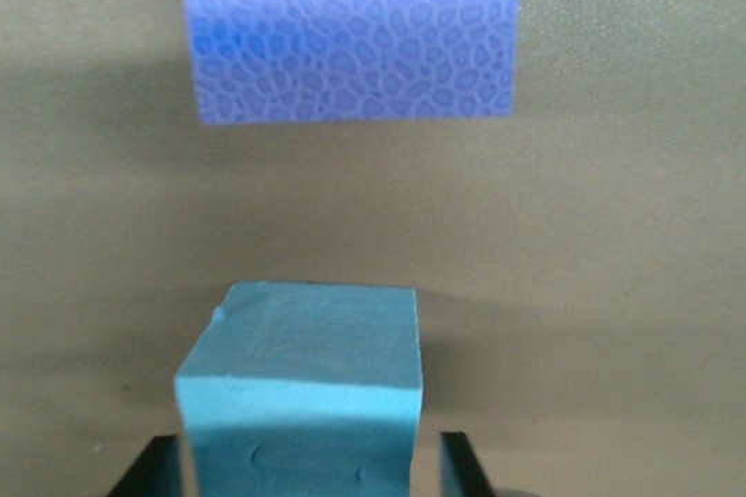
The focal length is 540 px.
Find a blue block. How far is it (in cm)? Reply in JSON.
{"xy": [302, 383], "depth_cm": 13.3}
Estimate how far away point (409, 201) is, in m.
0.172
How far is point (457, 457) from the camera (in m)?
0.139
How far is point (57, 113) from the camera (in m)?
0.170
